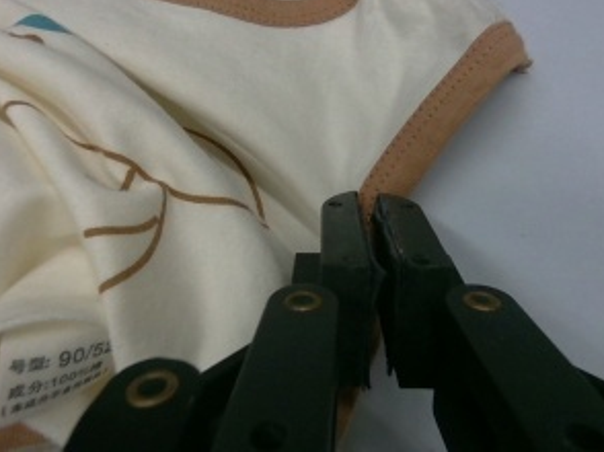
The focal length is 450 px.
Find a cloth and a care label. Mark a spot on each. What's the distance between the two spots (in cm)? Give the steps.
Cloth: pixel (144, 103), depth ≈ 11.9 cm
Care label: pixel (54, 358), depth ≈ 9.4 cm
Difference in the image plane ≈ 6.0 cm
Depth difference = 11.9 - 9.4 = 2.5 cm
Distance = √(difference in the image plane² + depth difference²) = √(6.0² + 2.5²) = 6.5 cm
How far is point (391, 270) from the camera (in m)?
0.079
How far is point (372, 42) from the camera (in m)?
0.129
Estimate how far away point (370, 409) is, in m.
0.091
